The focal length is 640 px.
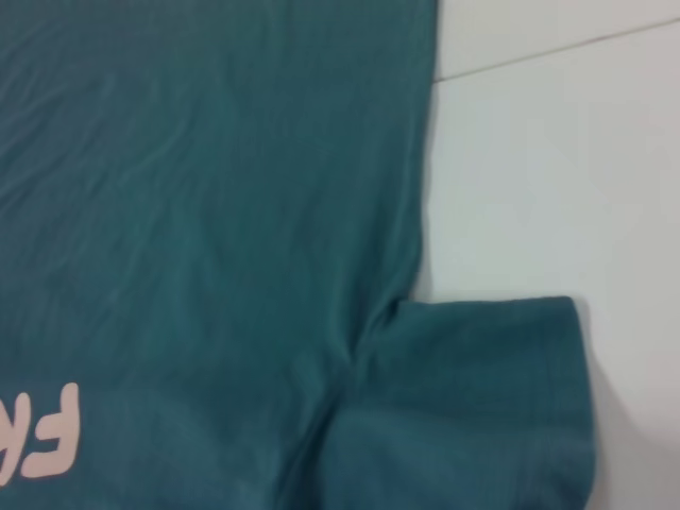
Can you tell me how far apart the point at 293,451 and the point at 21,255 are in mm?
265

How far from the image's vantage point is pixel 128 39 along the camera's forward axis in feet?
1.75

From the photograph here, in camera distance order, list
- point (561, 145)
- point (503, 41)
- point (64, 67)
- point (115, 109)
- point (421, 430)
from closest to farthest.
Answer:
point (421, 430) → point (561, 145) → point (503, 41) → point (115, 109) → point (64, 67)

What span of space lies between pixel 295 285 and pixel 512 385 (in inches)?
4.78

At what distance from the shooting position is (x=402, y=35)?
1.320 feet

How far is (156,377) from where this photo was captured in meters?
0.33

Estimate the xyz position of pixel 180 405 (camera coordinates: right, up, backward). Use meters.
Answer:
(-0.081, -0.072, -0.316)

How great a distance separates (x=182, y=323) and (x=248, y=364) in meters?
0.06

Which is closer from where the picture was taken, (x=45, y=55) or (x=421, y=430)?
(x=421, y=430)

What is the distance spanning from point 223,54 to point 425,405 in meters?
0.32

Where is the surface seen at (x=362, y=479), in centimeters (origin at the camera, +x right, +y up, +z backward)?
(0.7, -9.0, -26.2)

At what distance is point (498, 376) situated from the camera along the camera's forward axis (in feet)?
0.86

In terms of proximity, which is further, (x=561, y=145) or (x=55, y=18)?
(x=55, y=18)

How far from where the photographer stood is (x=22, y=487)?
0.33 metres

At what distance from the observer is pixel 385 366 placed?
28.3 centimetres

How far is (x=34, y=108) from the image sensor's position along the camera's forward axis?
535 mm

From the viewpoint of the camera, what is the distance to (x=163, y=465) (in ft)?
0.99

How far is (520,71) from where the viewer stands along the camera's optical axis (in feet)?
1.14

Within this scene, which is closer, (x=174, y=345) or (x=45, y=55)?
(x=174, y=345)

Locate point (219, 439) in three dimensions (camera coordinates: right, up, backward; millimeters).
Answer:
(-58, -83, -296)

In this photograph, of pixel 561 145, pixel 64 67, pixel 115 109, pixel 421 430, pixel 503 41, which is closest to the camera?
pixel 421 430

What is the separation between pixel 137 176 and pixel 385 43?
18.4cm

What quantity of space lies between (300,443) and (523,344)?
10.3 cm
